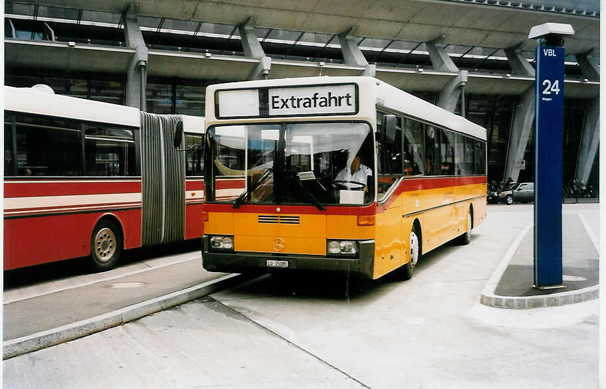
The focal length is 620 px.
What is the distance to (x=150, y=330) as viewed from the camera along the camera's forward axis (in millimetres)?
6836

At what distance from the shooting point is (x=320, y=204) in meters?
7.97

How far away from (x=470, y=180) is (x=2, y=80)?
12.3 metres

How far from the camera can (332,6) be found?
102 ft

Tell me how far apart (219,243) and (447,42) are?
31.2 metres

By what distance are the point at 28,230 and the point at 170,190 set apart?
3.91 m

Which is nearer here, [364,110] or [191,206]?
[364,110]

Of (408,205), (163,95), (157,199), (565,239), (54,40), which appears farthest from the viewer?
(163,95)

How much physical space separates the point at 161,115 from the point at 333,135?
597 cm

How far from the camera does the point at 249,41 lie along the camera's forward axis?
1221 inches

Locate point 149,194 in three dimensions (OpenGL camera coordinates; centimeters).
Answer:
(-307, -1, -1240)

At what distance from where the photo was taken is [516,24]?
34.7 metres

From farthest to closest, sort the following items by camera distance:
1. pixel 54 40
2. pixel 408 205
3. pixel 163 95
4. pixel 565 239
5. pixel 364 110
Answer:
pixel 163 95 → pixel 54 40 → pixel 565 239 → pixel 408 205 → pixel 364 110

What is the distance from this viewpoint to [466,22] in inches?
1358

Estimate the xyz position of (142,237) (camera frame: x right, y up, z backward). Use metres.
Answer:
(-3.16, -0.86, -12.23)

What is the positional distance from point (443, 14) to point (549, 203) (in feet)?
91.1

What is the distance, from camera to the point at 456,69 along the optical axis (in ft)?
123

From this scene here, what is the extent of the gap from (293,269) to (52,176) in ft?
14.7

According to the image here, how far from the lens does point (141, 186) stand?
12.2m

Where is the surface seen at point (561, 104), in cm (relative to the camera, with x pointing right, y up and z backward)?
(337, 117, -809)

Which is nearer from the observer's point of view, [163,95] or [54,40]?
[54,40]

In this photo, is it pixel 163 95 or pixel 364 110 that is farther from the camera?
pixel 163 95

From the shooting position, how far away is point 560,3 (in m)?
30.4
